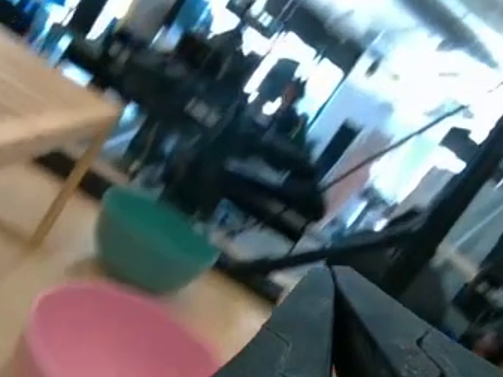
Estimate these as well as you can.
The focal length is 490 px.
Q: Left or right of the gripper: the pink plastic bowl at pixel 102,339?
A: left
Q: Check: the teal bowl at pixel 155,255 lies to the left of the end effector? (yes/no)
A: yes
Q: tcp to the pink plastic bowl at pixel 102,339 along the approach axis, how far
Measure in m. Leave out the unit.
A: 0.207
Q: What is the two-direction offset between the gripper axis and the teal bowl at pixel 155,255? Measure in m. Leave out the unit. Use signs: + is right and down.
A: (-0.145, 0.155)
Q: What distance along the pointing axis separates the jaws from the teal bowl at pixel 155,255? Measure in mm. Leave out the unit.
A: 349
